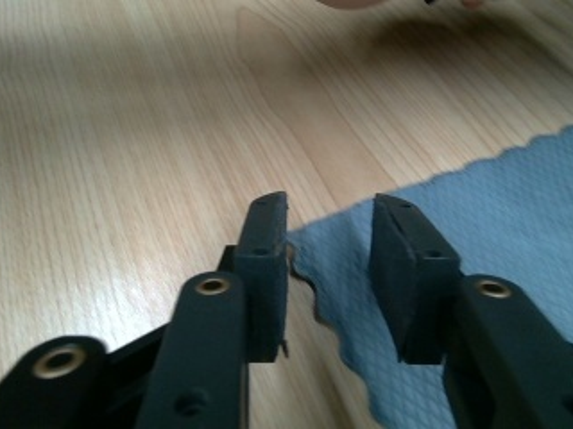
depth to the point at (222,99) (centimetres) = 14.5
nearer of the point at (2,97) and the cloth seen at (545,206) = cloth seen at (545,206)
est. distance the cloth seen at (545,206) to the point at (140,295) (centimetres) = 12.6
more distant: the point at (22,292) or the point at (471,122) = point at (471,122)
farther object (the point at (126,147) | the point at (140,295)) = point at (126,147)
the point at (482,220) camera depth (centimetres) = 11.9
